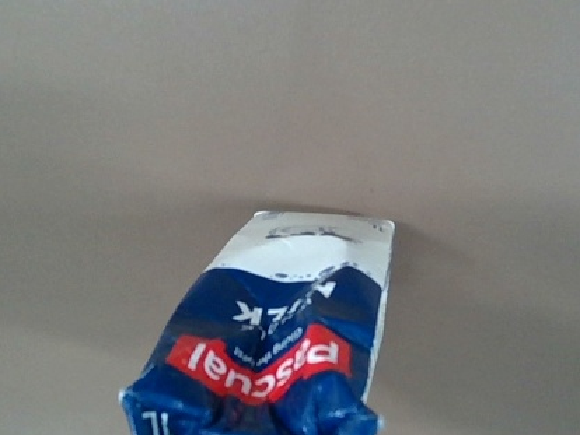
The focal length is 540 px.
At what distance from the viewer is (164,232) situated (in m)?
0.317

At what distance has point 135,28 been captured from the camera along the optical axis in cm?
28.8

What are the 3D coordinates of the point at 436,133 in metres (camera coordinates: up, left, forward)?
(0.043, -0.076, 0.282)

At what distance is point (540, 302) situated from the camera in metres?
0.299

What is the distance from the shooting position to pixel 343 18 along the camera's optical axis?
27.3 cm

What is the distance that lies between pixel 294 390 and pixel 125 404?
0.038m

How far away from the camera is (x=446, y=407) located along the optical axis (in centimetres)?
32.5

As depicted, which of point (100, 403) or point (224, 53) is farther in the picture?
point (100, 403)

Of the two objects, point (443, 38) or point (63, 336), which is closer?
point (443, 38)

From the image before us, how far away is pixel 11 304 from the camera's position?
0.344 m

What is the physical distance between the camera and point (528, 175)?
0.924 ft

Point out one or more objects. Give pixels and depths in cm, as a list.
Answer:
- dark-blue milk (276, 360): 13.3 cm

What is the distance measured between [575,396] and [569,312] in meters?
0.056

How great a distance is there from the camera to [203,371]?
0.415 feet

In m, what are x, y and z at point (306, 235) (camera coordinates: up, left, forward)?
(-0.007, -0.006, 0.199)

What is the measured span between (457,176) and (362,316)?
0.525ft

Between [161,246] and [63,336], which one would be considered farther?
[63,336]

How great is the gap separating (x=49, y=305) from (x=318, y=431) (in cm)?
27.6
